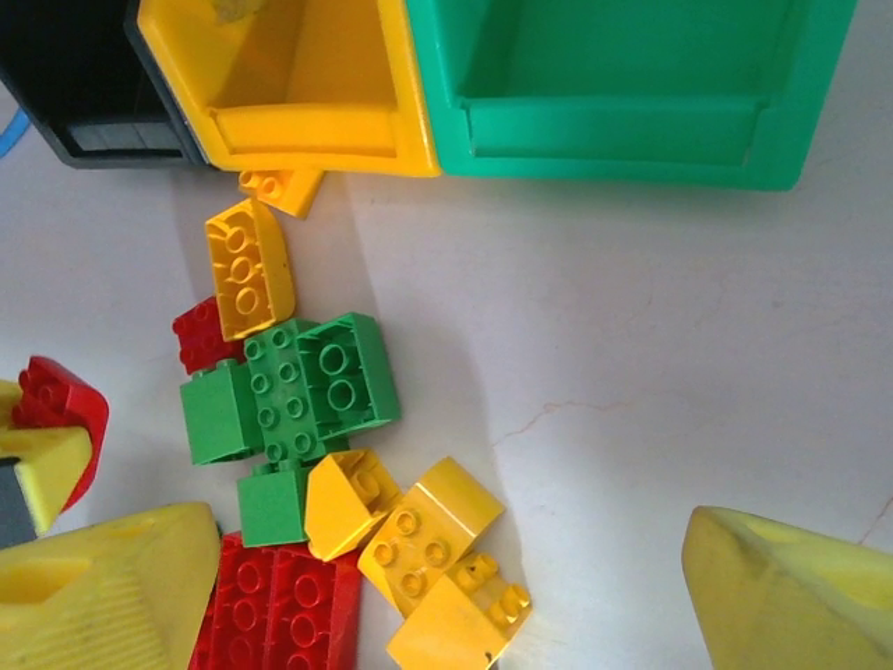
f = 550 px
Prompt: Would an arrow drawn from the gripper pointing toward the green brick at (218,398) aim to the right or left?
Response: left

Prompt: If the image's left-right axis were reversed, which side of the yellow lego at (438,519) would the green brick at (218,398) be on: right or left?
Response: right

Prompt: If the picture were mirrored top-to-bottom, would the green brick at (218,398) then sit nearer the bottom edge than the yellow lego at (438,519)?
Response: yes

